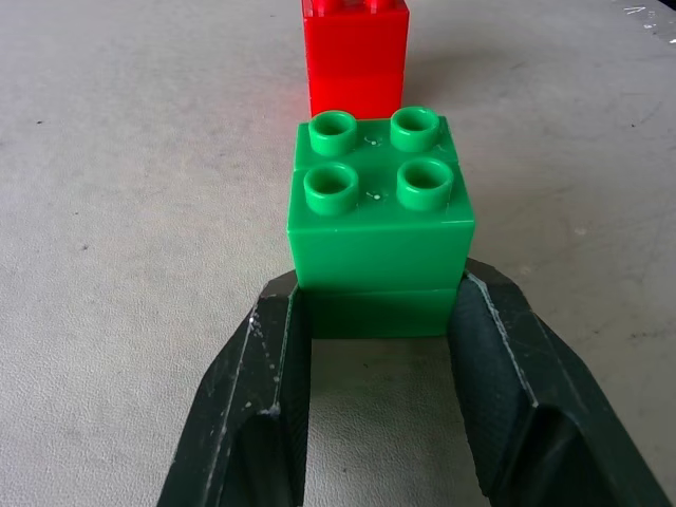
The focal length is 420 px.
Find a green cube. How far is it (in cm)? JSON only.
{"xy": [381, 217], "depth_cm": 7.4}
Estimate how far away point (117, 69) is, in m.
0.191
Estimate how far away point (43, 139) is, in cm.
15.8
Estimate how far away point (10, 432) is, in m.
0.089
